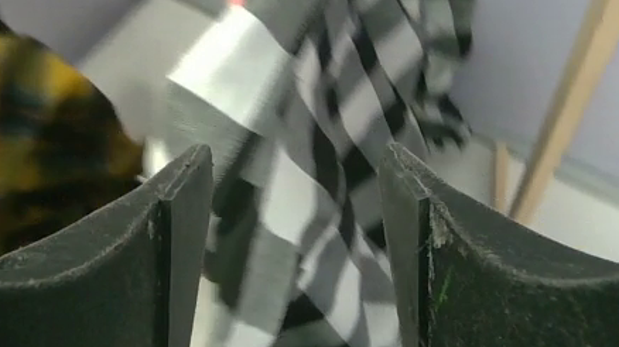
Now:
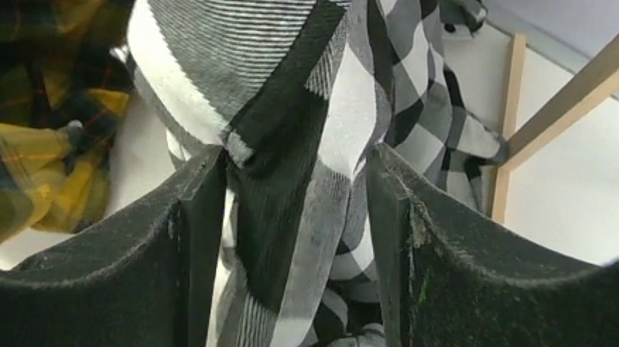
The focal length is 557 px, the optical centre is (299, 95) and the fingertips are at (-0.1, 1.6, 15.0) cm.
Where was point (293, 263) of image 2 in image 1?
[248, 290]
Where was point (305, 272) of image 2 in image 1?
[261, 299]
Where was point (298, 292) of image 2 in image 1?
[255, 310]
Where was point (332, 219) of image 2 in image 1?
[281, 269]
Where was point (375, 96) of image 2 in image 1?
[313, 192]
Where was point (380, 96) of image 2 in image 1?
[321, 191]
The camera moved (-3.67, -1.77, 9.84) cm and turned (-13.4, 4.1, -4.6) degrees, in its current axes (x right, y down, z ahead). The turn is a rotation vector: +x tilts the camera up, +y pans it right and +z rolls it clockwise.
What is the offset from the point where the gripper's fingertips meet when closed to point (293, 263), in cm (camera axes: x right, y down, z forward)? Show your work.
Match in image 1: (248, 290)
Lens distortion: small
Without the rotation = (248, 290) rotated by (13.4, -4.1, 4.6) degrees = (201, 148)
Shift in y = 148 − 263 = -115 px
Pixels from centre = 148 − 95 = 53 px
Depth = (focal length × move down − pixels from centre × move ahead) ÷ shift = (557 × (-1.77) − 53 × 9.84) ÷ (-115) = (-985.89 − 521.52) ÷ (-115) = -1507.41 ÷ (-115) = 13.1 cm
Right of the camera = (x − centre x) × depth ÷ focal length = (293 − 299) × 13.1 ÷ 557 = -0.1 cm
Down from the camera = (y − centre y) × depth ÷ focal length = (263 − 95) × 13.1 ÷ 557 = 4.0 cm
Offset = (right, down, depth) − fingertips = (-0.1, 4.0, 13.1) − (-0.1, 1.6, 15.0) = (0.0, 2.4, -1.9) cm
Between the fingers? maybe
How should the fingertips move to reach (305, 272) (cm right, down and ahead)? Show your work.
Match in image 1: (261, 299)
Lens distortion: small
Without the rotation = (261, 299) rotated by (13.4, -4.1, 4.6) degrees = (213, 157)
Shift in y = 157 − 272 = -115 px
Pixels from centre = 157 − 95 = 62 px
Depth = (focal length × move down − pixels from centre × move ahead) ÷ shift = (557 × (-1.77) − 62 × 9.84) ÷ (-115) = (-985.89 − 610.08) ÷ (-115) = -1595.97 ÷ (-115) = 13.9 cm
Right of the camera = (x − centre x) × depth ÷ focal length = (305 − 299) × 13.9 ÷ 557 = 0.1 cm
Down from the camera = (y − centre y) × depth ÷ focal length = (272 − 95) × 13.9 ÷ 557 = 4.4 cm
Offset = (right, down, depth) − fingertips = (0.1, 4.4, 13.9) − (-0.1, 1.6, 15.0) = (0.2, 2.8, -1.1) cm
Between the fingers? maybe
